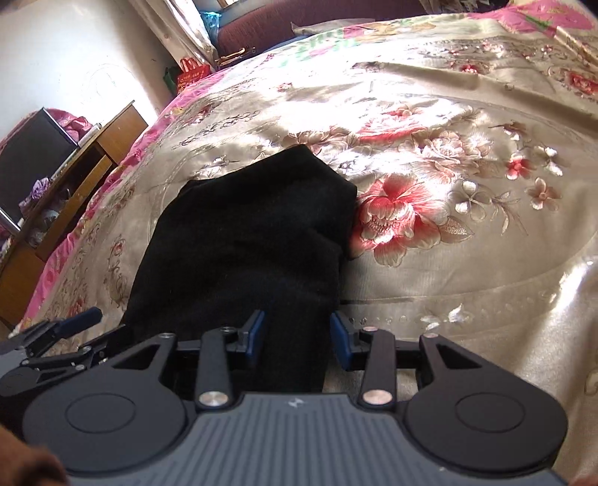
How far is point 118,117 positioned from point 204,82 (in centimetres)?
57.9

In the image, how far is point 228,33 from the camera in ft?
5.713

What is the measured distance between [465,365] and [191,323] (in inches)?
7.28

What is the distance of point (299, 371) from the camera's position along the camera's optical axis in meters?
0.154

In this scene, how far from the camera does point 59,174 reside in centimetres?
98.8

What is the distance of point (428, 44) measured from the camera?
1.622 ft

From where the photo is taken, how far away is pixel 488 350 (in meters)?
0.152

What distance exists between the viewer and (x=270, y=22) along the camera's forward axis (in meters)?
1.615

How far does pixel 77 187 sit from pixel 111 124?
411 millimetres

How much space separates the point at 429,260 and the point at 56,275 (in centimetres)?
88.7

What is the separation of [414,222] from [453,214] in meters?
0.039

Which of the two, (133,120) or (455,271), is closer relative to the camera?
(455,271)

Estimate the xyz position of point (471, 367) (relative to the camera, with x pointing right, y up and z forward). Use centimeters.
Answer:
(5.3, -3.4, 6.5)

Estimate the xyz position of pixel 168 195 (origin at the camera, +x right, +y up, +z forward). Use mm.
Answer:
(-230, 102, 467)

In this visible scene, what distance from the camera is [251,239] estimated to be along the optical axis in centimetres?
23.5

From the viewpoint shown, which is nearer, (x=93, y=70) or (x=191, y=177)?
(x=191, y=177)

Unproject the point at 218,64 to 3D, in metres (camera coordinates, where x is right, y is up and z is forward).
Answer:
(-0.578, 1.427, 1.727)

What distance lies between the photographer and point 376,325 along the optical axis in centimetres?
19.9

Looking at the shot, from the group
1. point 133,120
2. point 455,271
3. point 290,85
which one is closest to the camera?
point 455,271

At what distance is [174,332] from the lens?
7.71 inches

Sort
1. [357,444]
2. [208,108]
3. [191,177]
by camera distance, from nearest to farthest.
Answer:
[357,444] < [191,177] < [208,108]

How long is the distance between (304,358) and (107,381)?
0.412ft
